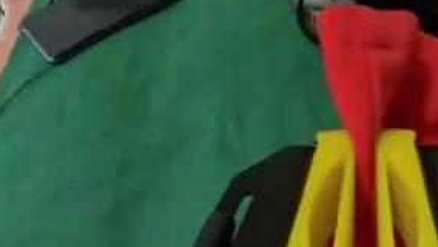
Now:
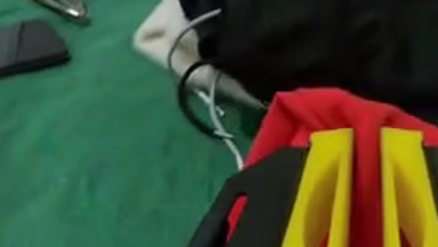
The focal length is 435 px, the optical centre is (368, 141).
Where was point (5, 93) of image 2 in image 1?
[128, 45]
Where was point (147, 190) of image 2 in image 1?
[292, 118]
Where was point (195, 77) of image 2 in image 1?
out of view
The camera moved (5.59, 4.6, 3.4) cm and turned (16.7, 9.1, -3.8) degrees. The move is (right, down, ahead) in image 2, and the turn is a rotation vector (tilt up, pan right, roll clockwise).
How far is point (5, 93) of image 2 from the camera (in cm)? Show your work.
In image 1: (128, 45)
Lens distortion: too large to triangulate
Estimated depth ≈ 35.5 cm
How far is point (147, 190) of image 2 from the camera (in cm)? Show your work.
In image 1: (292, 118)
Lens distortion: too large to triangulate
Estimated depth ≈ 35.8 cm
